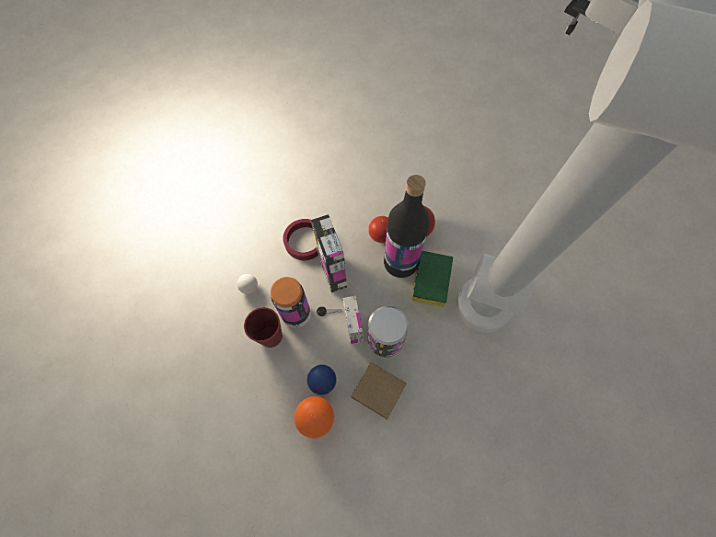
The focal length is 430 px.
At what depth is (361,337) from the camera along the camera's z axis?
2.785 ft

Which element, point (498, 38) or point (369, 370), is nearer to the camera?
point (369, 370)

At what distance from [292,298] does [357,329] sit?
0.137 meters

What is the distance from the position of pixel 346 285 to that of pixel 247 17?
36.06 inches

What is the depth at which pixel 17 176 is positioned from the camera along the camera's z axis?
106.1 cm

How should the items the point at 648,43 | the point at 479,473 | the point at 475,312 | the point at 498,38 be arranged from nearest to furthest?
the point at 648,43, the point at 479,473, the point at 475,312, the point at 498,38

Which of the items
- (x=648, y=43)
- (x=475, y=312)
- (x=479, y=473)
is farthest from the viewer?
(x=475, y=312)

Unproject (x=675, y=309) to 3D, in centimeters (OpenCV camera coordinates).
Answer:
(67.0, 8.7, 90.5)

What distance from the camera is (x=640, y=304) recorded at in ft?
2.986

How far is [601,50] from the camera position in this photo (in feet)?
3.988

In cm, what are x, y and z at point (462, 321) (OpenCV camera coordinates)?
(21.7, 11.0, 89.4)

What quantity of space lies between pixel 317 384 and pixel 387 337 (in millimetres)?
159

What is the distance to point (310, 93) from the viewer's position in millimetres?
1160

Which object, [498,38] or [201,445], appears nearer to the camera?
[201,445]

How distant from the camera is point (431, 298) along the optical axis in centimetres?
88.7

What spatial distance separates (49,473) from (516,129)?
125.7 cm

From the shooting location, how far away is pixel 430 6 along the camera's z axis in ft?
4.250

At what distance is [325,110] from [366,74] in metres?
0.168

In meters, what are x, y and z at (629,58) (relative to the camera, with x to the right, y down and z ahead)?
(0.194, -0.150, 0.307)

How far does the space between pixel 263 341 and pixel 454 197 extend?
1.814ft

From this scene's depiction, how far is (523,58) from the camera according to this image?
1205mm

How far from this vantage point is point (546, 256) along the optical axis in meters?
0.576
